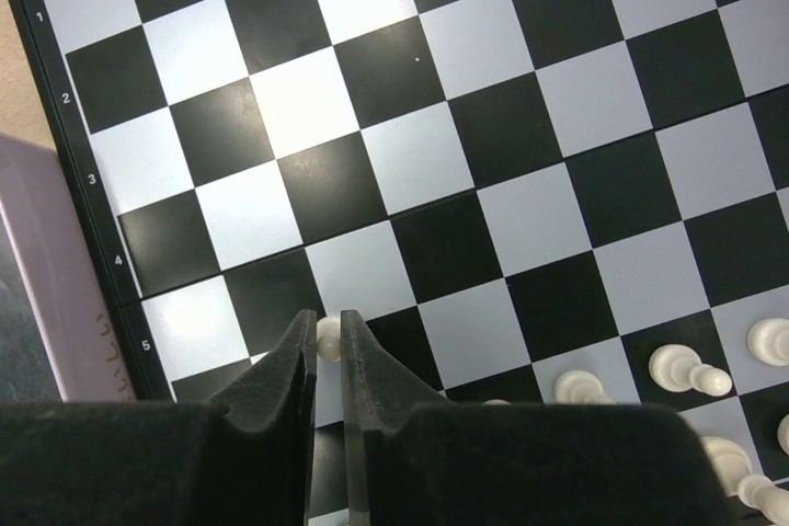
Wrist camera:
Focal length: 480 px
Distance from the jaw tips to the board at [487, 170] along the approach axis in cm? Round it.
5
Tell me how far into the scene the white pawn at [681, 373] sits, measured from the camera. [cm] Round it.
15
For the next grasp on the board, shift left or shift right?
right
The white pawn at [681, 373]: left or right of the hand?
right
